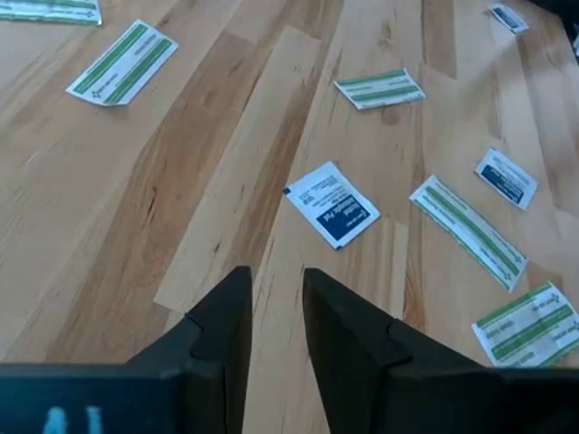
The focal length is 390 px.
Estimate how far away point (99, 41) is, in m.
0.267
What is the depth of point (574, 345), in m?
0.248
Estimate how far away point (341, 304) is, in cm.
8.2
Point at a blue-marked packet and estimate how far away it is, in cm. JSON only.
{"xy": [338, 211], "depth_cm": 25.0}
